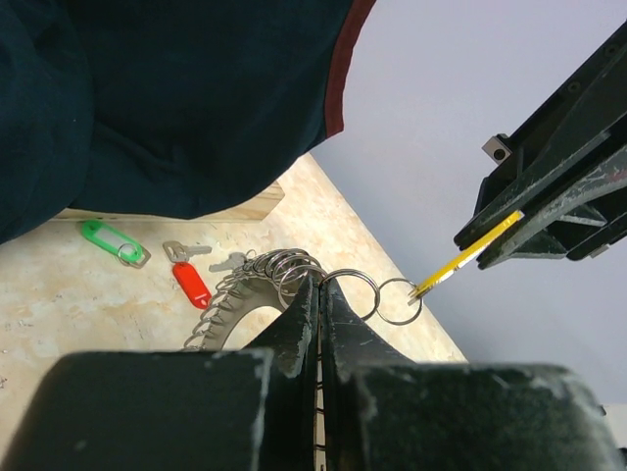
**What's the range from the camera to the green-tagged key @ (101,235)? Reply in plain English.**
From the viewpoint of this photo, the green-tagged key @ (101,235) is 30.1 cm away.

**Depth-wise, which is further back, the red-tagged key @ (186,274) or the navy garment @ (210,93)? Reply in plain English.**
As for the red-tagged key @ (186,274) and the navy garment @ (210,93), the farther away is the red-tagged key.

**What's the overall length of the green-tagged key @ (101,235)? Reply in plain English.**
Measured along its longest side, the green-tagged key @ (101,235) is about 5.3 cm.

